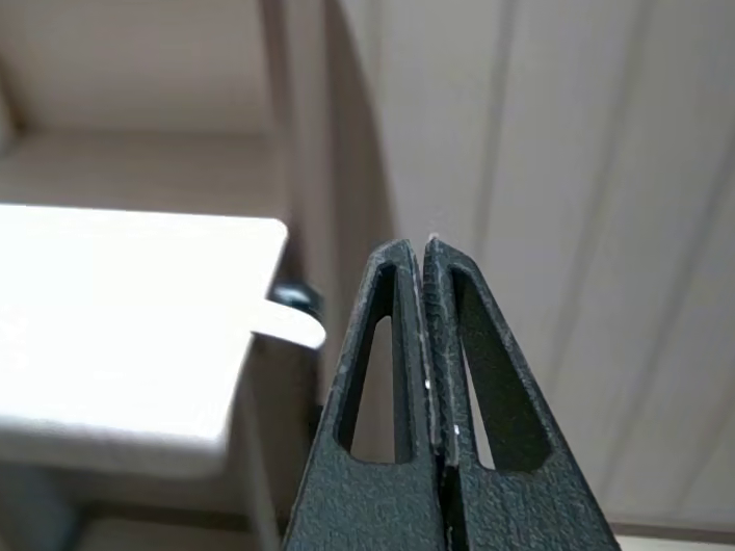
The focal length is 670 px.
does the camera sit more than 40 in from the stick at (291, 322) no
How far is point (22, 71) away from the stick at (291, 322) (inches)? 17.0 in
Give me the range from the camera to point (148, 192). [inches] 24.7 in or so.
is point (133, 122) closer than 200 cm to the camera yes
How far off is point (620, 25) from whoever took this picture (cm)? Roughly 63.4 cm from the viewpoint.
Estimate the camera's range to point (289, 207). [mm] Its depth is about 581 mm.
